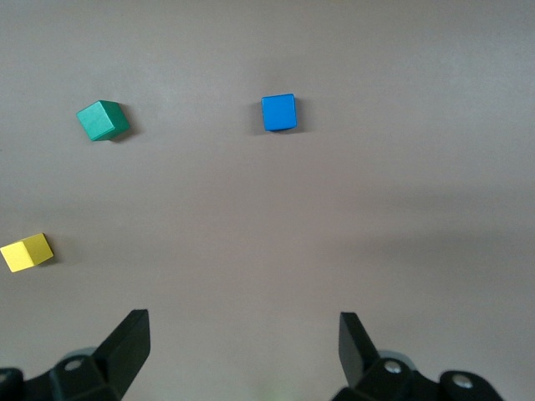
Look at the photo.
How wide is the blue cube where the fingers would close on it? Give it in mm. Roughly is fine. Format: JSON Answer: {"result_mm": 51}
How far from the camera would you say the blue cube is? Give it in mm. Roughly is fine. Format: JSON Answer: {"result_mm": 486}
